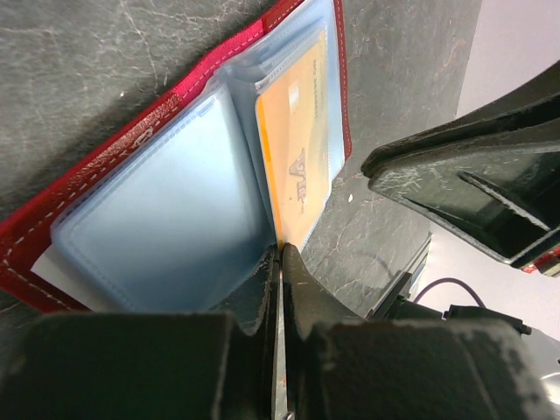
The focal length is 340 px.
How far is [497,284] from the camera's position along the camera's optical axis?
671 mm

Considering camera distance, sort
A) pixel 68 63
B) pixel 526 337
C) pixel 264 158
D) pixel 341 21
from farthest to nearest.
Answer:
pixel 526 337
pixel 341 21
pixel 264 158
pixel 68 63

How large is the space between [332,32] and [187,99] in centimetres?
8.4

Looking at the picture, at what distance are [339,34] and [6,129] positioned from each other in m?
0.147

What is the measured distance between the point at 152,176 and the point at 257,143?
3.8cm

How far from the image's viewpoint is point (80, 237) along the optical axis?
7.5 cm

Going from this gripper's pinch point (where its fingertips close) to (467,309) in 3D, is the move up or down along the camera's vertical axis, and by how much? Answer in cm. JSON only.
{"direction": "down", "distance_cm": 9.8}

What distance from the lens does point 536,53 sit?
55.8 cm

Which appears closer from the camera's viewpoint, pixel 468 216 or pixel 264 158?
pixel 264 158

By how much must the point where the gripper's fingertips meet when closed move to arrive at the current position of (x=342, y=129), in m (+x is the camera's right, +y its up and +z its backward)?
(0.035, 0.066, -0.047)

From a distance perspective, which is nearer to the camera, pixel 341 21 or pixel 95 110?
pixel 95 110

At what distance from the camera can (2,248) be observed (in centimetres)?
6.8

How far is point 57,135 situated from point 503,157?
150 millimetres

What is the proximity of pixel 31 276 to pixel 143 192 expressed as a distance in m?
0.030

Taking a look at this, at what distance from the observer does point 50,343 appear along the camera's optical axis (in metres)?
0.033

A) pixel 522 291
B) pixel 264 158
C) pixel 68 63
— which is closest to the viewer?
pixel 68 63

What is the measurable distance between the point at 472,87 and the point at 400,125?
1.328 ft

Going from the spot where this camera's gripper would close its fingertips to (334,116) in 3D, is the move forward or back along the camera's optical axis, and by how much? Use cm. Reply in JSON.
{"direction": "forward", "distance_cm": 2.0}

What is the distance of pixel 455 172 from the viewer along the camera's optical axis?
0.456 ft

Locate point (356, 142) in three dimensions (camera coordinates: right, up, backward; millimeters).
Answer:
(48, 46, -229)

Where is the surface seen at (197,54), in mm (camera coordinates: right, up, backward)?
(-26, 47, -102)

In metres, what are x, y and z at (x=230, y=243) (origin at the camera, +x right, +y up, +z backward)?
(-0.019, -0.011, -0.121)

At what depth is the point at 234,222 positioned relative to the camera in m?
0.120

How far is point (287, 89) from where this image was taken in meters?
0.117

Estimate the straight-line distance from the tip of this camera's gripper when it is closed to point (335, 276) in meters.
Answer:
0.120

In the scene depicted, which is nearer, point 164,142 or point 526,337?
point 164,142

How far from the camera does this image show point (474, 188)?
5.80 inches
